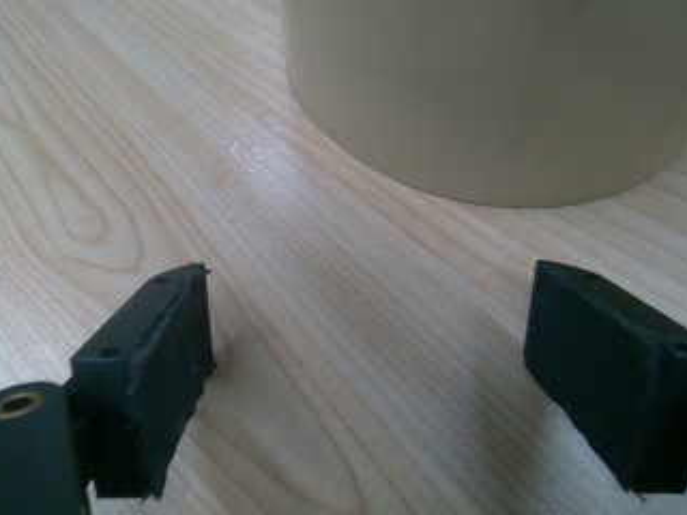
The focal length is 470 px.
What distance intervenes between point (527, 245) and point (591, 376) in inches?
2.09

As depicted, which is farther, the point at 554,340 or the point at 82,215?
the point at 82,215

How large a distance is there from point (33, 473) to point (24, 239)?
9.2 centimetres

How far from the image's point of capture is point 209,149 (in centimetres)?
13.4

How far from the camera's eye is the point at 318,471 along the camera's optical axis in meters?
0.092

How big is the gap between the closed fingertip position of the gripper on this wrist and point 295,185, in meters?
0.035

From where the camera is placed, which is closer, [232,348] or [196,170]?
[232,348]

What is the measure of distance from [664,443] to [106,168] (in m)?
0.137

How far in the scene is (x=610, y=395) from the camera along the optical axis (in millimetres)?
68

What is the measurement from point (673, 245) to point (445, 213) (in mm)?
58

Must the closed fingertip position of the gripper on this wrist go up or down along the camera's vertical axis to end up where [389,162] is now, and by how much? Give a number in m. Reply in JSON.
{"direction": "up", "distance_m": 0.032}

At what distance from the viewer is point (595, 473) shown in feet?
0.307

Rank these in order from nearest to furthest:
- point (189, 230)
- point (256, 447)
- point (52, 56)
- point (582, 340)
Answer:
point (582, 340) < point (256, 447) < point (189, 230) < point (52, 56)

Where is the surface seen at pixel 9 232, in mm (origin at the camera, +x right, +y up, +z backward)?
(-87, 6, -118)

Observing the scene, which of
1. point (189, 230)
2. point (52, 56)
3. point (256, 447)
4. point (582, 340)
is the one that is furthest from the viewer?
point (52, 56)

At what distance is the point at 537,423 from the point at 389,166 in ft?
0.233

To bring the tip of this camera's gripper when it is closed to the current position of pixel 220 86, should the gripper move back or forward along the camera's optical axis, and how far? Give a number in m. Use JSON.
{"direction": "forward", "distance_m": 0.035}

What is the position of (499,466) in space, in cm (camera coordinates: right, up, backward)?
(3.1, -4.2, -9.4)

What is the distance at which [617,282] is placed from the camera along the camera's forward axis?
11.5 cm

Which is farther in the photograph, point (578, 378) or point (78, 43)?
point (78, 43)

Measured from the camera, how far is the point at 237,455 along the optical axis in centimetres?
9.3

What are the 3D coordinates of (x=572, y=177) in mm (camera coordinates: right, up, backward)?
(55, 19, -114)

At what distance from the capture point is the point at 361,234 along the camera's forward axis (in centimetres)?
12.0

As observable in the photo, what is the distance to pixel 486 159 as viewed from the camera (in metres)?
0.111

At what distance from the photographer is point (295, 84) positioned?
5.59 inches

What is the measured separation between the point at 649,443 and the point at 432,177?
7.6 centimetres

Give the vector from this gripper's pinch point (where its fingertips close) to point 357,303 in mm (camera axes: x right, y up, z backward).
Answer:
(-2, -4, 2)
